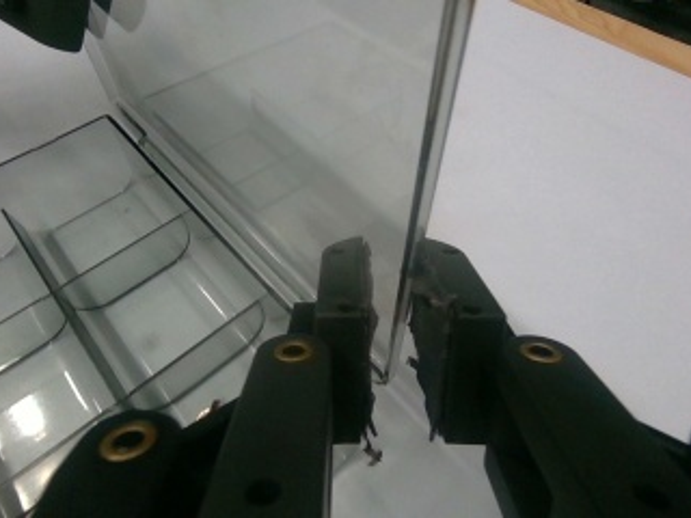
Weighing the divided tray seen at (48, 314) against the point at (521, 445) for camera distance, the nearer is the point at (521, 445).
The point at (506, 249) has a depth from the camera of 22.3 cm.
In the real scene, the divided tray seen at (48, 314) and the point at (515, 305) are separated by 20.1 cm, point to point.
